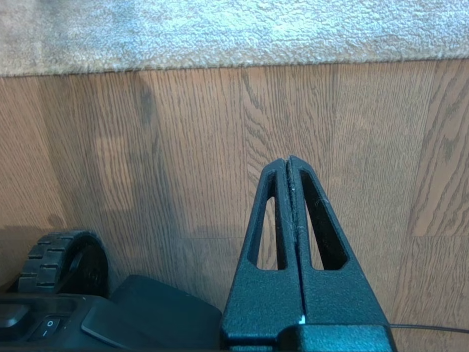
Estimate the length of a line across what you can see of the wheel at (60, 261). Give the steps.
Physical span ≈ 11.7 cm
Edge pixels: (26, 260), (107, 263)
Span in the image = √((107 − 26)² + (263 − 260)²) = 81 px
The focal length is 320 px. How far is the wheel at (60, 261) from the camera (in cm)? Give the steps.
Depth = focal length × physical span / span in the image = 320 × 11.7 / 81 = 46.2 cm
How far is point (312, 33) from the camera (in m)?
0.396
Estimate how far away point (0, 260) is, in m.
0.583
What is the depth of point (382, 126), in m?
0.444
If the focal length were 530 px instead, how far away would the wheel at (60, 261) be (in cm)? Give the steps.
Depth = focal length × physical span / span in the image = 530 × 11.7 / 81 = 76.6 cm
